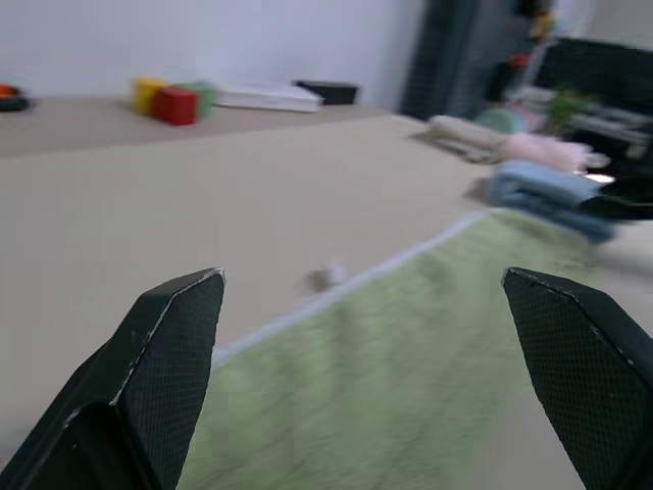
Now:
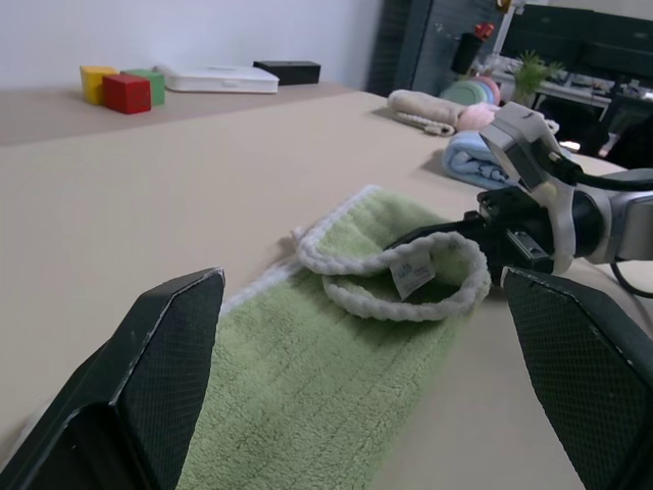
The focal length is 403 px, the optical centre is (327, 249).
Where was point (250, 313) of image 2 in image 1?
[315, 340]
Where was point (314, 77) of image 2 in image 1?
[350, 98]
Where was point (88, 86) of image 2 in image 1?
[139, 97]
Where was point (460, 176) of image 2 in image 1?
[505, 205]
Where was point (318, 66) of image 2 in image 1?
[355, 88]
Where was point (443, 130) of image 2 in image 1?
[483, 157]
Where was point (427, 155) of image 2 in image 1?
[468, 183]
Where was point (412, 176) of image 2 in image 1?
[455, 204]
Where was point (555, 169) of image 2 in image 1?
moved
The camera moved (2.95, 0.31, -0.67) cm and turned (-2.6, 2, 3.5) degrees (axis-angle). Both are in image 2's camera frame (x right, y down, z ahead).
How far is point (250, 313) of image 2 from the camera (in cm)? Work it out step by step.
In image 1: (315, 340)
Lens distortion: small
Without the rotation = (315, 340) rotated by (2.6, -2, -3.5) degrees = (306, 322)
Parallax in x = 306 - 250 = 56 px
Pixels from centre = 306 - 327 = -21 px
Depth = (focal length × move right - pixels from centre × move ahead) / parallax = (403 × 2.95 - (-21) × (-0.67)) / 56 = (1188.85 - 14.07) / 56 = 1174.78 / 56 = 21.0 cm
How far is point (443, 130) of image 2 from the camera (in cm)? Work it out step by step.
In image 1: (483, 157)
Lens distortion: small
Without the rotation = (483, 157) rotated by (2.6, -2, -3.5) degrees = (462, 130)
Parallax in x = 462 - 443 = 19 px
Pixels from centre = 462 - 327 = 135 px
Depth = (focal length × move right - pixels from centre × move ahead) / parallax = (403 × 2.95 - 135 × (-0.67)) / 19 = (1188.85 - (-90.45)) / 19 = 1279.3 / 19 = 67.3 cm
